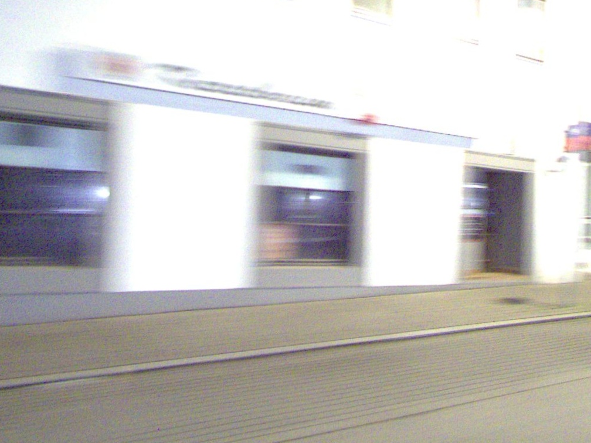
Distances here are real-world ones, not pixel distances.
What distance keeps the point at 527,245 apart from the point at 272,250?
5541 mm

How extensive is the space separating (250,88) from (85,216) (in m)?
2.79

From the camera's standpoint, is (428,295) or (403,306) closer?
(403,306)

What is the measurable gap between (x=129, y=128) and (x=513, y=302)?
6232 millimetres

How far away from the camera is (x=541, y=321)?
803cm

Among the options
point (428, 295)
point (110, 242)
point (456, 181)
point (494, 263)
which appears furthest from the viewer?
point (494, 263)

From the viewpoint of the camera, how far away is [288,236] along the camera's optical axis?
9.08 metres

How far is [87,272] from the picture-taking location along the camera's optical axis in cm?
735

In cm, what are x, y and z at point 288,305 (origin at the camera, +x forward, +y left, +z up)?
(832, 9, -115)

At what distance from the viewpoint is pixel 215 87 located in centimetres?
804

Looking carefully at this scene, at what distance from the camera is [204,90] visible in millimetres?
7915

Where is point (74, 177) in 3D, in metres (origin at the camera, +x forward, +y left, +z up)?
(7.53, 2.86, 0.55)

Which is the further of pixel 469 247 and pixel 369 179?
pixel 469 247

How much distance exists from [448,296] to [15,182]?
21.2 feet

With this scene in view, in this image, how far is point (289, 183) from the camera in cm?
896

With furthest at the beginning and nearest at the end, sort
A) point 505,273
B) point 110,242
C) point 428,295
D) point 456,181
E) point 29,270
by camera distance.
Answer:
point 505,273 > point 456,181 > point 428,295 > point 110,242 > point 29,270

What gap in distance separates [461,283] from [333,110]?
3.90 m

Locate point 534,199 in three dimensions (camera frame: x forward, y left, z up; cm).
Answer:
(1141, -476, 43)

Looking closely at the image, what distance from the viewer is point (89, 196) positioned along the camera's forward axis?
752 cm

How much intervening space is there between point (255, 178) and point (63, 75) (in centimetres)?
286

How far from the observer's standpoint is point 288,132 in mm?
8663

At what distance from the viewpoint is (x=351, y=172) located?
9.43m

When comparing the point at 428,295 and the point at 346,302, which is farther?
the point at 428,295
